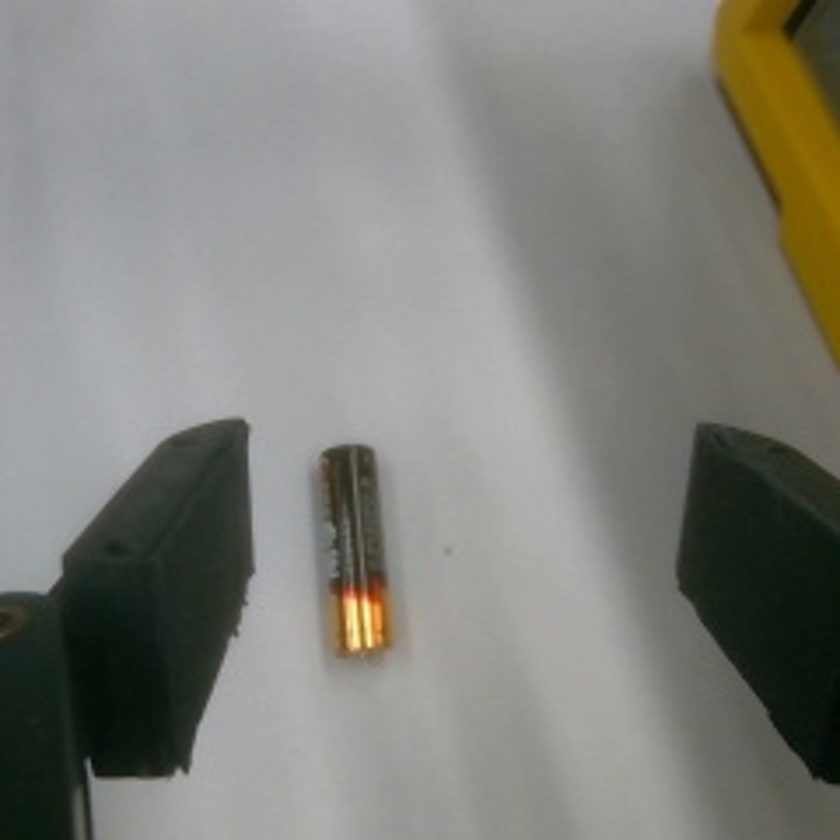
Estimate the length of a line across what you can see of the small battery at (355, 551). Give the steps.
Actual size ≈ 4.8 cm
Edges: (346, 445), (364, 651)
Size in the image = √((364 − 346)² + (651 − 445)²) = 207 px
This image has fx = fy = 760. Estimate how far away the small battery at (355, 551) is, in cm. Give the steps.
Depth = focal length × actual size ÷ size in the image = 760 × 4.8 ÷ 207 = 17.6 cm
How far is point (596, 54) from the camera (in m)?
0.257
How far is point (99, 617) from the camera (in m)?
0.068
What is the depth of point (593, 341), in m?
0.217
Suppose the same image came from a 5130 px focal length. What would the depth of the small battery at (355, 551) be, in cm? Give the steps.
Depth = focal length × actual size ÷ size in the image = 5130 × 4.8 ÷ 207 = 119.0 cm
